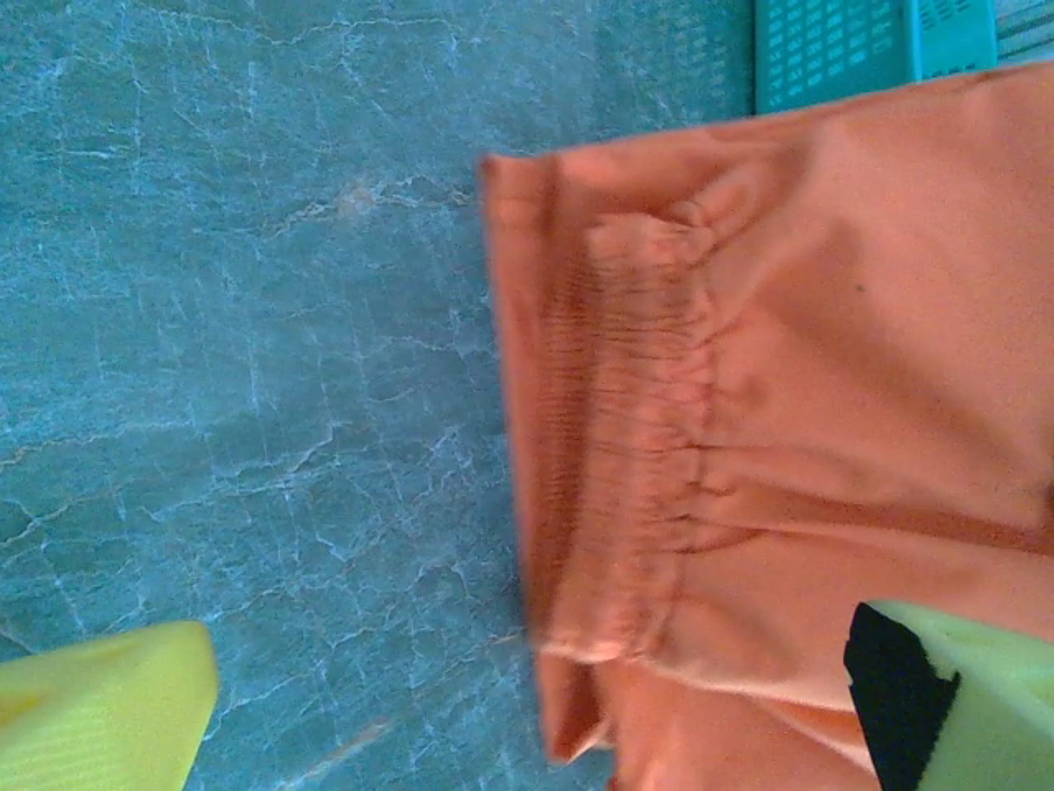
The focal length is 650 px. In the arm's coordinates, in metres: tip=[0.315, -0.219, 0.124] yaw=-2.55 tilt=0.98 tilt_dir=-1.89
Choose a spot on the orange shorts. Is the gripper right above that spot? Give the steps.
Orange shorts: pixel (778, 325)
Going straight down, the gripper lands at: (203, 559)
Gap right in the picture ≈ 0.150 m
Gap up in the picture ≈ 0.069 m
Picture right, in the arm's axes = (cos(yaw), sin(yaw)) = (cos(-2.55), sin(-2.55)) = (-0.830, -0.558)
Picture up, in the arm's axes = (-sin(yaw), cos(yaw)) = (0.558, -0.830)
Move = gap right × picture right + gap up × picture up = 0.150 × (-0.830, -0.558) + 0.069 × (0.558, -0.830) = (-0.086, -0.141) m
Target = tip + move = (0.315, -0.219) + (-0.086, -0.141) = (0.229, -0.360) m
Distance to move = √((-0.086)² + (-0.141)²) = 0.165 m
Lined up (within 0.02 m)? 0.165 ≥ 0.02, so no
